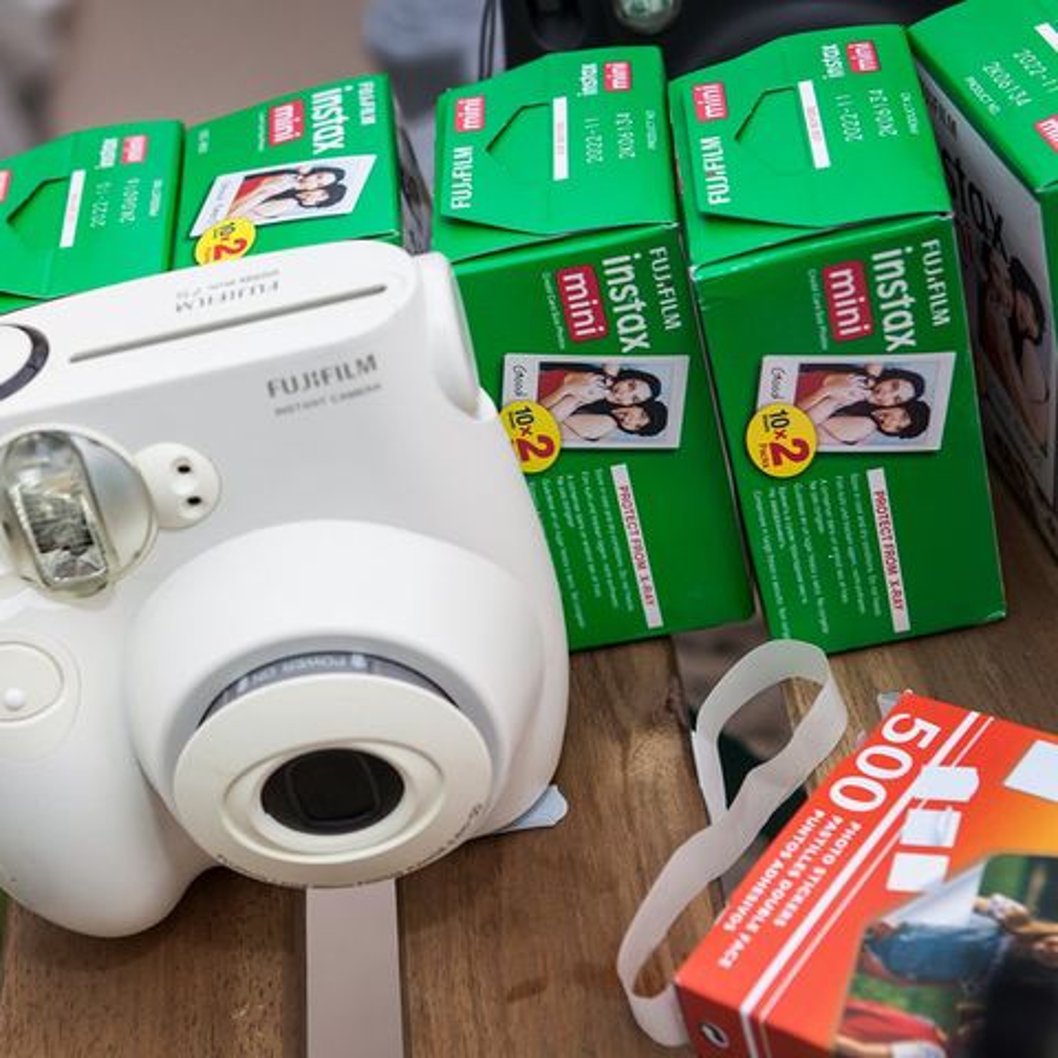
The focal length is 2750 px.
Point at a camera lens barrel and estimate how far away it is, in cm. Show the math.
Pixel: (331, 770)
Opposite edges: (175, 781), (488, 761)
Size in the image = √((488 - 175)² + (781 - 761)²) = 314 px
Real size ≈ 5.4 cm
Depth = focal length · real size / size in the image = 2750 · 5.4 / 314 = 47.3 cm
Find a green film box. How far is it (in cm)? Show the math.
Pixel: (836, 336)
Opposite edges: (787, 40), (889, 635)
Size in the image = √((889 - 787)² + (635 - 40)²) = 604 px
Real size ≈ 11.4 cm
Depth = focal length · real size / size in the image = 2750 · 11.4 / 604 = 51.9 cm
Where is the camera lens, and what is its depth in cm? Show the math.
Pixel: (331, 792)
Opposite edges: (261, 796), (402, 785)
Size in the image = √((402 - 261)² + (796 - 785)²) = 141 px
Real size ≈ 2.5 cm
Depth = focal length · real size / size in the image = 2750 · 2.5 / 141 = 48.8 cm
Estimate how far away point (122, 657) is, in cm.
49.0
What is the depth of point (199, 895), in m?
0.527
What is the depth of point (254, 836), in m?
0.480
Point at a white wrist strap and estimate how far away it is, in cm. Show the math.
Pixel: (728, 816)
Opposite edges: (635, 1015), (807, 644)
Size in the image = √((807 - 635)² + (1015 - 644)²) = 409 px
Real size ≈ 7.5 cm
Depth = focal length · real size / size in the image = 2750 · 7.5 / 409 = 50.4 cm
